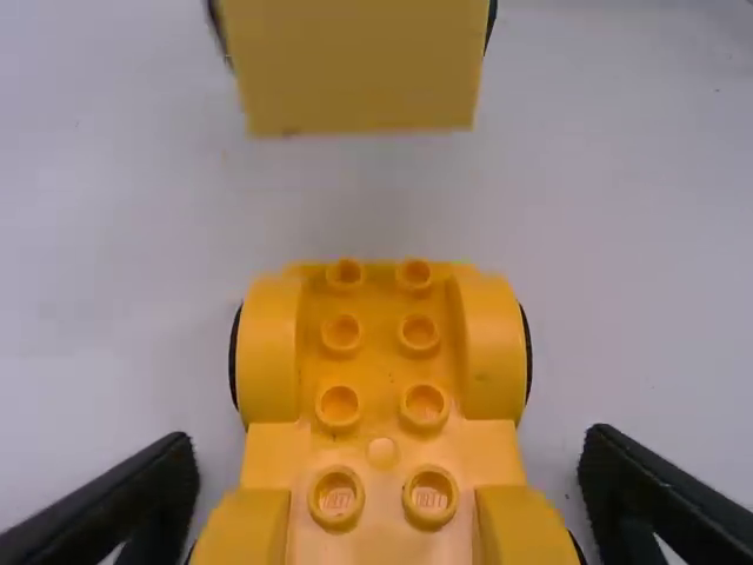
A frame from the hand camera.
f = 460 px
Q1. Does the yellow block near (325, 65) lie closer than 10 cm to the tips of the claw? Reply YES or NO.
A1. YES

